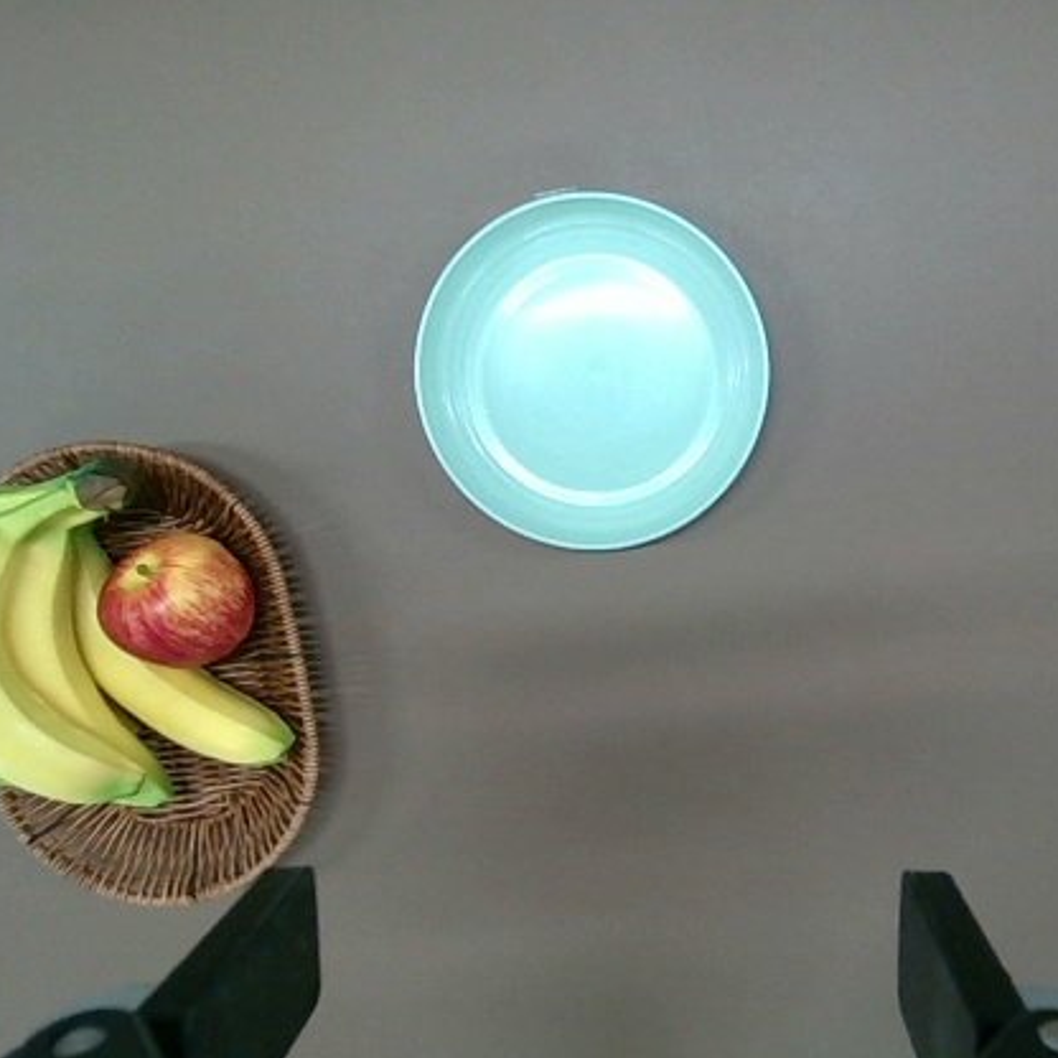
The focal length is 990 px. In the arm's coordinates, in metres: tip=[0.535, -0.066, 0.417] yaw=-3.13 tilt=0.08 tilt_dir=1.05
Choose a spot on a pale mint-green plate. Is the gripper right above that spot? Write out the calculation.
Pale mint-green plate: at (591, 336)
Spot straight below the gripper: (684, 519)
Error right in the image ≈ -0.052 m
Error up in the image ≈ 0.104 m
Image right, in the arm's axes = (cos(yaw), sin(yaw)) = (cos(-3.13), sin(-3.13)) = (-1.000, -0.012)
Image up, in the arm's axes = (-sin(yaw), cos(yaw)) = (0.012, -1.000)
Move = error right × image right + error up × image up = -0.052 × (-1.000, -0.012) + 0.104 × (0.012, -1.000) = (0.053, -0.103) m
Goal = tip + move = (0.535, -0.066) + (0.053, -0.103) = (0.588, -0.169) m
Distance to move = √(0.053² + (-0.103)²) = 0.116 m
Lined up (within 0.02 m)? 0.116 ≥ 0.02, so no
